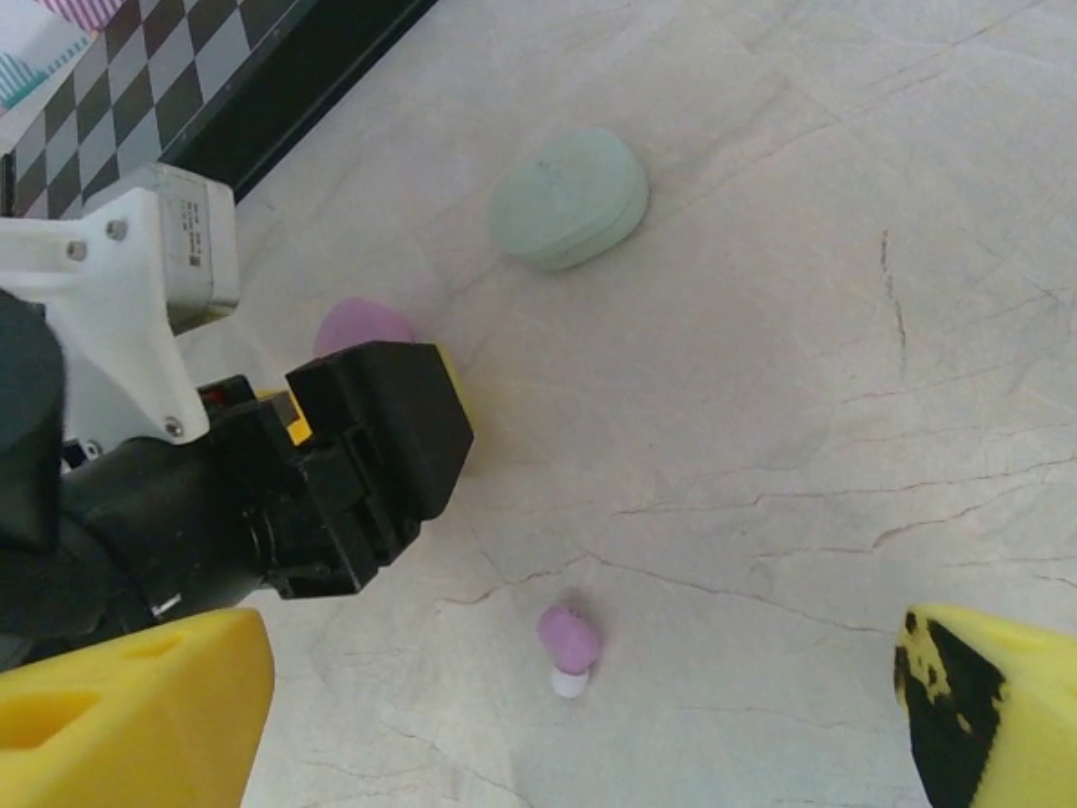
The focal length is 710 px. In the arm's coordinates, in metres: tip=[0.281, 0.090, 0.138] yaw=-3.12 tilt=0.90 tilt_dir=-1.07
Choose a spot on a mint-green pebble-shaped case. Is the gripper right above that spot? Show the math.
Mint-green pebble-shaped case: pixel (570, 197)
Where the gripper would land: (812, 620)
Error right in the picture ≈ -0.058 m
Error up in the picture ≈ 0.137 m
Picture right, in the arm's axes = (cos(yaw), sin(yaw)) = (cos(-3.12), sin(-3.12)) = (-1.000, -0.022)
Picture up, in the arm's axes = (-sin(yaw), cos(yaw)) = (0.022, -1.000)
Move = error right * picture right + error up * picture up = -0.058 * (-1.000, -0.022) + 0.137 * (0.022, -1.000) = (0.061, -0.136) m
Goal = tip + move = (0.281, 0.090) + (0.061, -0.136) = (0.342, -0.046) m
Length of the move = sqrt(0.061^2 + (-0.136)^2) = 0.149 m
Lined up (within 0.02 m)? 0.149 >= 0.02, so no
